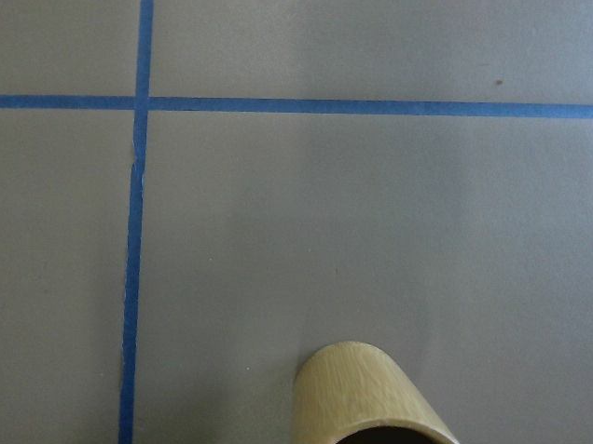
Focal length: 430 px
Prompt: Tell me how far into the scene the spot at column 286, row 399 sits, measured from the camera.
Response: Looks like 0.307 metres.

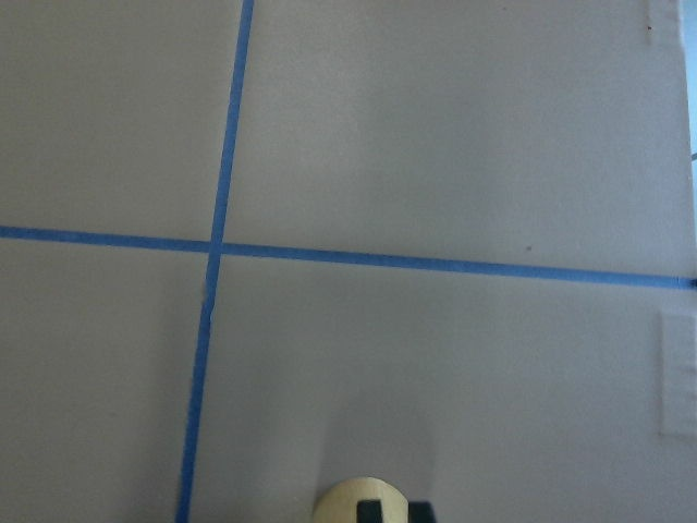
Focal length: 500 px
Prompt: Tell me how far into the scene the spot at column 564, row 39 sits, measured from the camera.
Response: Looks like 0.460 metres.

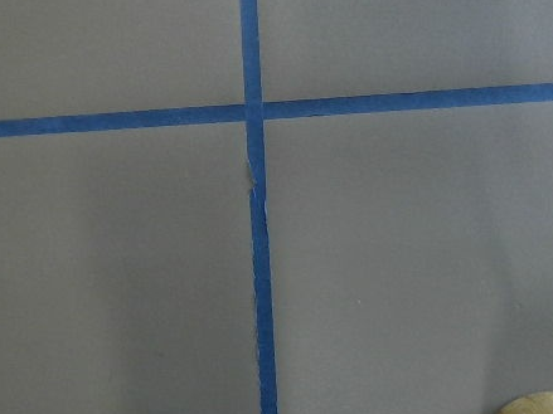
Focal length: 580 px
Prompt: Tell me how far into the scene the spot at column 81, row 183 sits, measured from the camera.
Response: Looks like 0.352 metres.

